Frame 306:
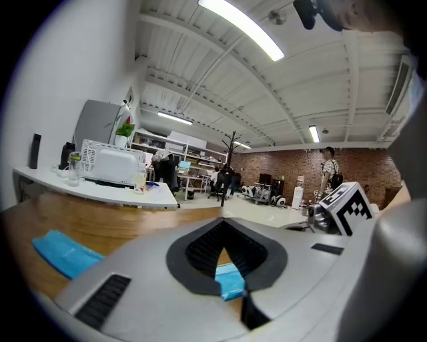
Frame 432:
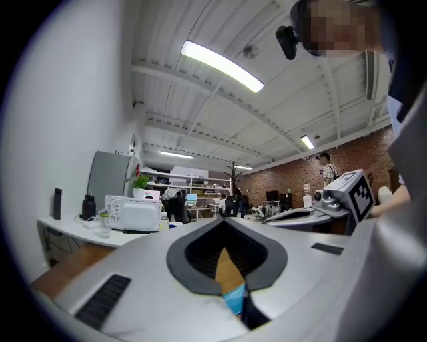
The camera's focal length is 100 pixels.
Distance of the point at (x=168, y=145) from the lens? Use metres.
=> The point at (x=168, y=145) lies at roughly 3.44m from the camera.
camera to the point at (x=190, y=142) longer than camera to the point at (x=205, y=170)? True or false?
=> false
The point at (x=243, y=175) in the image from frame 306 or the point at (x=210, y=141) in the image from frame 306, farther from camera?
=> Given the point at (x=243, y=175) in the image from frame 306 and the point at (x=210, y=141) in the image from frame 306, the farther one from the lens is the point at (x=243, y=175) in the image from frame 306.
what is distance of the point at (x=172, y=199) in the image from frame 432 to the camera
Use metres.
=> The camera is separated from the point at (x=172, y=199) in the image from frame 432 by 1.83m.
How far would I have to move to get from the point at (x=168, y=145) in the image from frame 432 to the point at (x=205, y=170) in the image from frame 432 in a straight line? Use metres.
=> In the real scene, the point at (x=168, y=145) in the image from frame 432 and the point at (x=205, y=170) in the image from frame 432 are separated by 2.00m, point to point.
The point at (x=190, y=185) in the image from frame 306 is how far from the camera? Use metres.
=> Along the camera's viewing axis, the point at (x=190, y=185) in the image from frame 306 is 3.58m out.
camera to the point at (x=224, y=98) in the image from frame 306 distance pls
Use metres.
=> In camera coordinates, the point at (x=224, y=98) in the image from frame 306 has a depth of 2.31m.
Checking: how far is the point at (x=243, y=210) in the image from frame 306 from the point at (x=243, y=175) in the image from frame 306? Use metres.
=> The point at (x=243, y=175) in the image from frame 306 lies at a distance from the point at (x=243, y=210) in the image from frame 306 of about 2.85m.
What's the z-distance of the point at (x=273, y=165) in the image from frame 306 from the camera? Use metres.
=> Measured from the camera, the point at (x=273, y=165) in the image from frame 306 is 4.25m away.
